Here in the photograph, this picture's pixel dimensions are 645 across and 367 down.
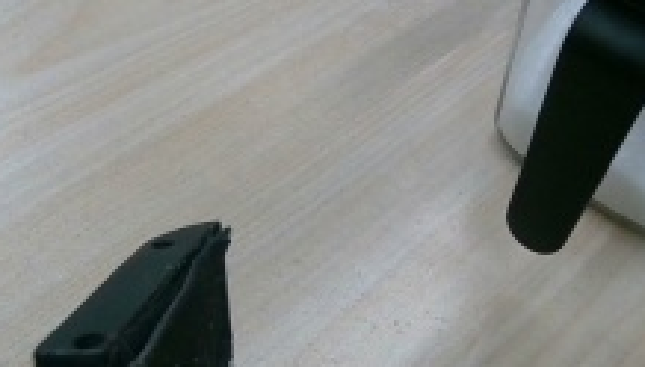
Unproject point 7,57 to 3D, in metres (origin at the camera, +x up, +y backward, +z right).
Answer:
(0.039, -0.217, -0.098)

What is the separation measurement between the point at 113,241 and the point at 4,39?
92mm

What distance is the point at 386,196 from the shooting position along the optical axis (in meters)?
0.179

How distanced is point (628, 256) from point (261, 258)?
0.098 metres

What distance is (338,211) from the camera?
0.176 meters

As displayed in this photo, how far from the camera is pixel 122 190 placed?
183 millimetres

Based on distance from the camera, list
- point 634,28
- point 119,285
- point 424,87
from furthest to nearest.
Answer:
point 424,87, point 634,28, point 119,285

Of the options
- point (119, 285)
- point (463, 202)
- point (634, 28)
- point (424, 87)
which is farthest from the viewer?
point (424, 87)

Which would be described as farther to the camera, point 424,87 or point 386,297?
point 424,87

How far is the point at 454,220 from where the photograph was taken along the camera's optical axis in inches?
6.84

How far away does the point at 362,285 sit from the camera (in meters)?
0.162

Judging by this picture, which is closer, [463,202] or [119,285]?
[119,285]

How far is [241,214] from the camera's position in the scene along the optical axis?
17.7 centimetres

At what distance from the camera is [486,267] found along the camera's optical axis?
0.538 feet

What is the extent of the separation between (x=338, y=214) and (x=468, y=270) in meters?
0.038

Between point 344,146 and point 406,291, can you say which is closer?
point 406,291

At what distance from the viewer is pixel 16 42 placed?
221mm

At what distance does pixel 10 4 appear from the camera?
233 mm

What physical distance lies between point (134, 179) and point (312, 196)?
4.9 centimetres

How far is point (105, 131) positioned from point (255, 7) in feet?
0.232

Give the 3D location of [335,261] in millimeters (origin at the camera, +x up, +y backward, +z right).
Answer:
(-20, -167, 4)

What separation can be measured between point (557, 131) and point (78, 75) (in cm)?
15.1

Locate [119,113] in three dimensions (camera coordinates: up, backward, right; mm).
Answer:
(20, -201, -59)
